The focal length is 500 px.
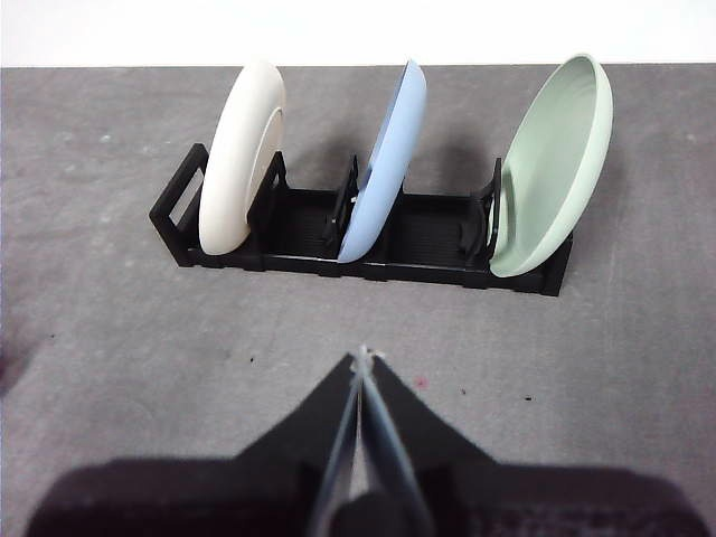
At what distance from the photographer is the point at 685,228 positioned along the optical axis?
0.513 m

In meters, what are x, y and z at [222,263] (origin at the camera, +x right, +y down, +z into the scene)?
(-0.156, -0.004, 0.543)

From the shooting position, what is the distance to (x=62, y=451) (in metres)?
0.427

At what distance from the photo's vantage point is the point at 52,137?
0.742m

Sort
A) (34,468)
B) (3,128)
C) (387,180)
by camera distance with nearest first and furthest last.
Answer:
1. (387,180)
2. (34,468)
3. (3,128)

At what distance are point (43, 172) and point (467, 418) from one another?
0.642 m

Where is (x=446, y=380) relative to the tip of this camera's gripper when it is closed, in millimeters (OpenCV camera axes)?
(69, 73, 302)

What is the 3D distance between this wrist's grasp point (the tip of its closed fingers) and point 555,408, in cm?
32.8

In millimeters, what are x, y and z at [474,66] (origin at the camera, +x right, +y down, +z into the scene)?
(159, -295, 744)

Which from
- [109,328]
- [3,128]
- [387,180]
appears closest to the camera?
[387,180]

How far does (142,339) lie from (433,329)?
283 millimetres

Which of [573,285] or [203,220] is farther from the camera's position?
[573,285]

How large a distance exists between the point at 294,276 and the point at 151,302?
15.0 cm

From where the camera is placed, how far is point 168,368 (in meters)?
0.471

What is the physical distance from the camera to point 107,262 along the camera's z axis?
1.868 feet

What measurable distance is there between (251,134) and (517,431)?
0.324 meters

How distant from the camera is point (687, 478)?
36.7 centimetres

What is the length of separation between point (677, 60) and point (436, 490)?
2.684 ft

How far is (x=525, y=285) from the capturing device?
0.480 metres

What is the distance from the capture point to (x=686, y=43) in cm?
67.5

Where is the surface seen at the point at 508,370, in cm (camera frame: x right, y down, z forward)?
(12.2, 9.0, 43.6)

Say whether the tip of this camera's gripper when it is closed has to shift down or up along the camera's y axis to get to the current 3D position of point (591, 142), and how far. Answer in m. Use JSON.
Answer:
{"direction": "up", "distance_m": 0.112}

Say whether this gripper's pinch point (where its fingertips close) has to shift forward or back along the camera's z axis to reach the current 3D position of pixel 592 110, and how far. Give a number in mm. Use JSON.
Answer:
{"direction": "forward", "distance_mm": 236}

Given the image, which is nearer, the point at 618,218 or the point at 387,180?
the point at 387,180

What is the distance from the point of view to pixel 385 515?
3.68 inches

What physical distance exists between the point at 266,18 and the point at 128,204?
13.94 inches

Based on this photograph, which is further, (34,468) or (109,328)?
(109,328)
